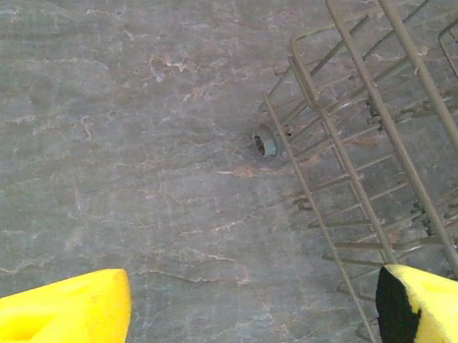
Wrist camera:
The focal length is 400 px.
The Euclidean distance from the gripper fingertips to the small grey wheel @ [266, 143] is 0.28 m.
